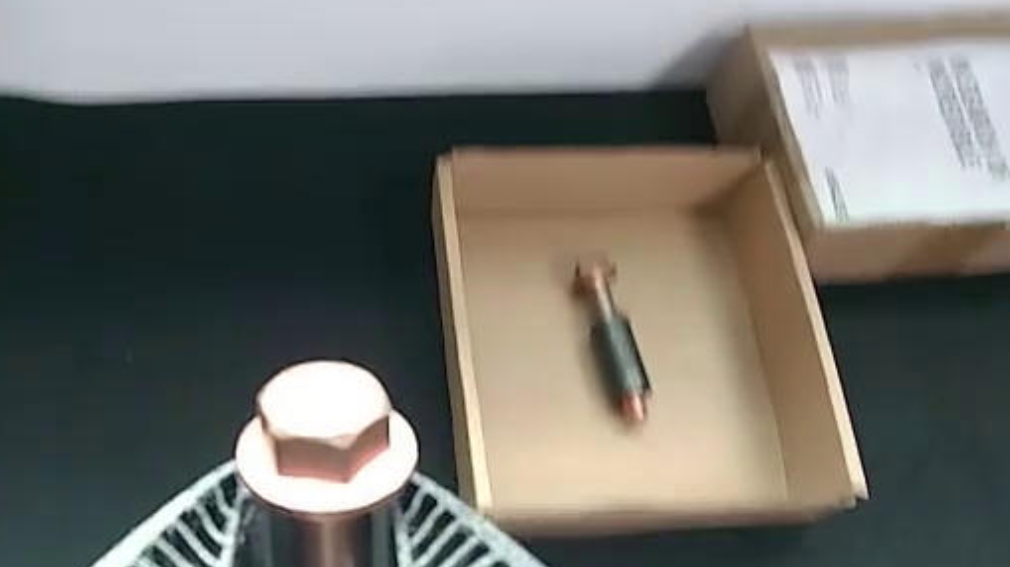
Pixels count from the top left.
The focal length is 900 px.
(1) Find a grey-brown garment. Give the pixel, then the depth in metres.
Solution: Not found
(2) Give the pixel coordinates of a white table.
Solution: Can't see any white table
